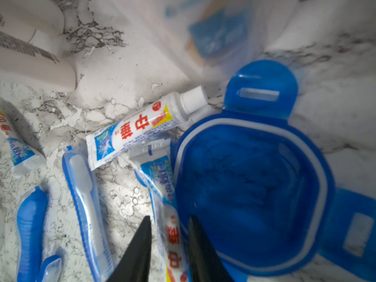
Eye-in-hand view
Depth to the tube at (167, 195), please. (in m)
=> about 0.091 m
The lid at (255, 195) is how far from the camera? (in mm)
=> about 96 mm
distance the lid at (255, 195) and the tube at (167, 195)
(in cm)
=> about 5.0 cm
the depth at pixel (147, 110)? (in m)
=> about 0.095 m
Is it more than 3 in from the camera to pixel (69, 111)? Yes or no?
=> yes
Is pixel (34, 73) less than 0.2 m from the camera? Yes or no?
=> yes
